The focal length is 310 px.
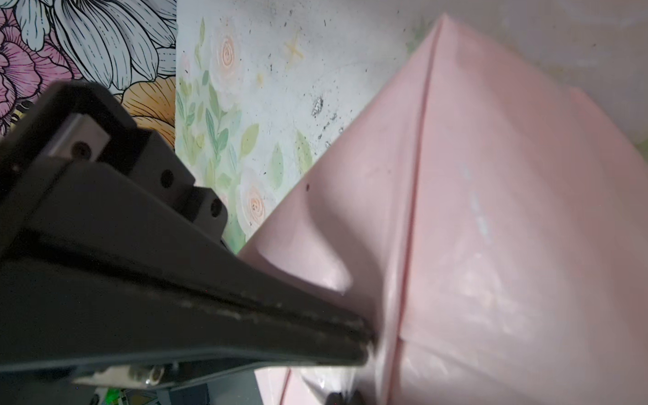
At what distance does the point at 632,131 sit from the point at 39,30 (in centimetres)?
67.0

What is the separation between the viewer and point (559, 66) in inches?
5.83

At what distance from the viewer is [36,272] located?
6.6 centimetres

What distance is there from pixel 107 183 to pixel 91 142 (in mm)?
34

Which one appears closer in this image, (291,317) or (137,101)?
(291,317)

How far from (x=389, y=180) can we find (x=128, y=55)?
633 millimetres

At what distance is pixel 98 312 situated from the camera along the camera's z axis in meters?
0.064

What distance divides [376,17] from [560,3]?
115 millimetres

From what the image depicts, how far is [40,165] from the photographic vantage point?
0.258ft

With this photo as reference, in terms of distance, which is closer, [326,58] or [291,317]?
[291,317]

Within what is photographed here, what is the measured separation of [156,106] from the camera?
2.012 ft

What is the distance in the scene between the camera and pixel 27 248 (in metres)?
0.070

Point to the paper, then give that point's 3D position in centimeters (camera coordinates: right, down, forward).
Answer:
[506, 228], at (3.4, 0.5, 5.4)

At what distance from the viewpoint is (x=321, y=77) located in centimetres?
27.9

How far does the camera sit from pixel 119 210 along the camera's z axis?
0.241 feet

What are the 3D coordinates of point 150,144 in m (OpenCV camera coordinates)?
(-0.059, -0.018, 0.113)

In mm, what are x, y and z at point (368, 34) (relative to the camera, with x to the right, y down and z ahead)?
(34, -114, 236)

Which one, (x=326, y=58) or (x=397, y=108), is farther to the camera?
(x=326, y=58)
